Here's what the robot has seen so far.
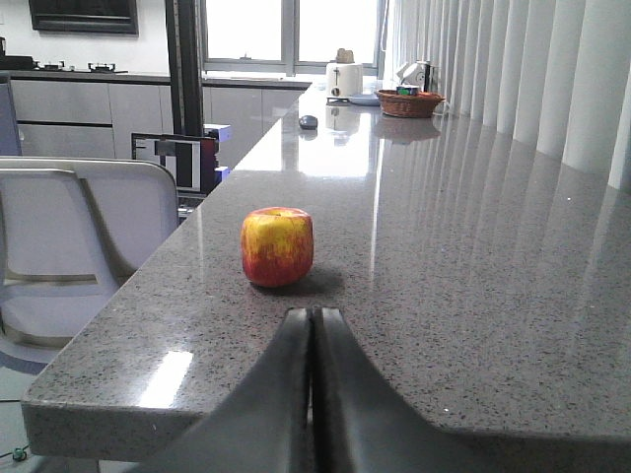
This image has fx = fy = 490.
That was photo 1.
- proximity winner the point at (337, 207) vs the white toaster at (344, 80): point at (337, 207)
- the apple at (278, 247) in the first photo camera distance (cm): 41.9
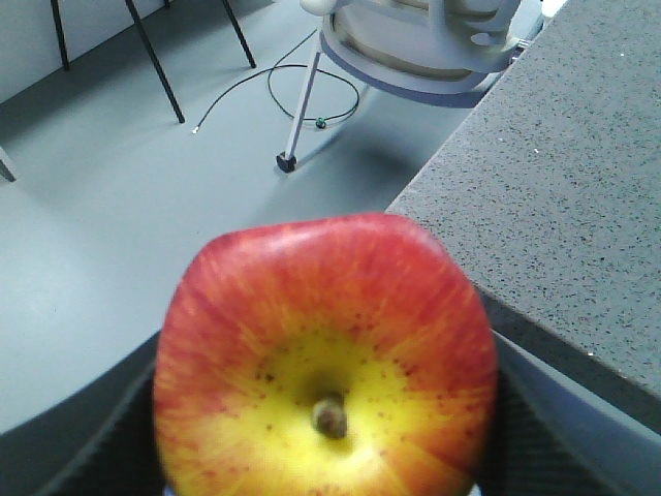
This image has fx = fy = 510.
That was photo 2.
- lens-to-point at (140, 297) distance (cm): 127.7
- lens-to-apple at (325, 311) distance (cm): 8.7
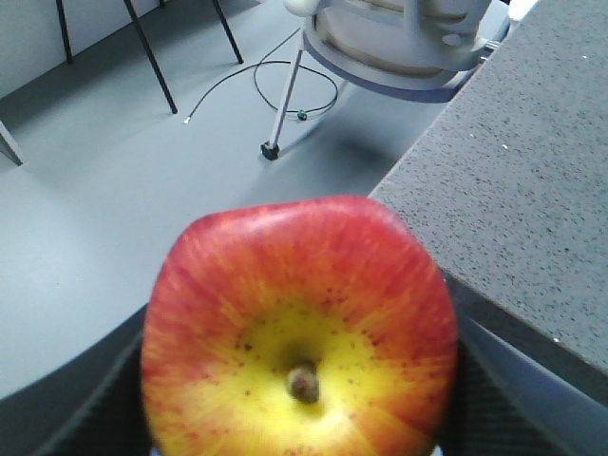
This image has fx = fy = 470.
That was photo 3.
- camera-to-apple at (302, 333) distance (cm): 8.8
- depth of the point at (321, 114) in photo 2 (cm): 166.5
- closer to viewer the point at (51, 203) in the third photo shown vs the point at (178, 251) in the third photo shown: point at (178, 251) in the third photo shown
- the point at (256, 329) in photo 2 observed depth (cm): 8.6
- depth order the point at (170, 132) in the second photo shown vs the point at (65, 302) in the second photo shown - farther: point at (170, 132) in the second photo shown
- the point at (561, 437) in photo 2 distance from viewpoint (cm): 7.4
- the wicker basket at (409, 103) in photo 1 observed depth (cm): 167.4
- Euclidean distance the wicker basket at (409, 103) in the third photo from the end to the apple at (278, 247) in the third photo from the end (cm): 137.1
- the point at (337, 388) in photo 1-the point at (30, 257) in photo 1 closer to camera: point at (337, 388) in photo 1
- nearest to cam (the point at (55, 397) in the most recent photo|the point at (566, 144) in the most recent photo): point at (55, 397) in the most recent photo
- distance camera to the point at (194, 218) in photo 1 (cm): 63.0
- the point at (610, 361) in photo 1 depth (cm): 35.2
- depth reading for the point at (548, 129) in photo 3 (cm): 44.7
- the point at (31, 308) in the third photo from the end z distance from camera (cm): 95.1
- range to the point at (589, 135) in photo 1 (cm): 94.9
